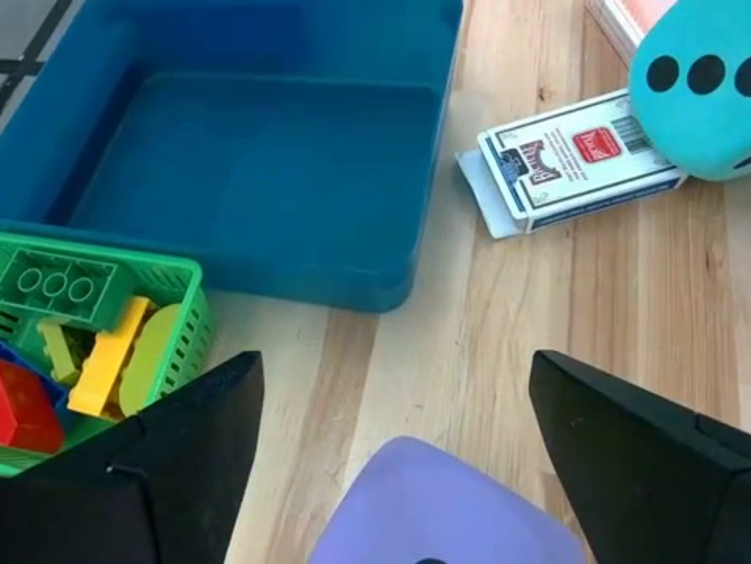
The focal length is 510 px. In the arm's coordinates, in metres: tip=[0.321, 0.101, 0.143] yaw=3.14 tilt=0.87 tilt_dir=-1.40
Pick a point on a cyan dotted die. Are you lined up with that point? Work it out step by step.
Cyan dotted die: pixel (739, 79)
Spot straight below the gripper: (431, 446)
Error right in the image ~ 0.144 m
Error up in the image ~ 0.147 m
Image right, in the arm's axes = (cos(yaw), sin(yaw)) = (cos(3.14), sin(3.14)) = (-1.000, 0.002)
Image up, in the arm's axes = (-sin(yaw), cos(yaw)) = (-0.002, -1.000)
Move = error right * image right + error up * image up = 0.144 * (-1.000, 0.002) + 0.147 * (-0.002, -1.000) = (-0.144, -0.147) m
Goal = tip + move = (0.321, 0.101) + (-0.144, -0.147) = (0.177, -0.046) m
Length of the move = sqrt((-0.144)**2 + (-0.147)**2) = 0.206 m
Lined up (within 0.02 m)? 0.206 >= 0.02, so no
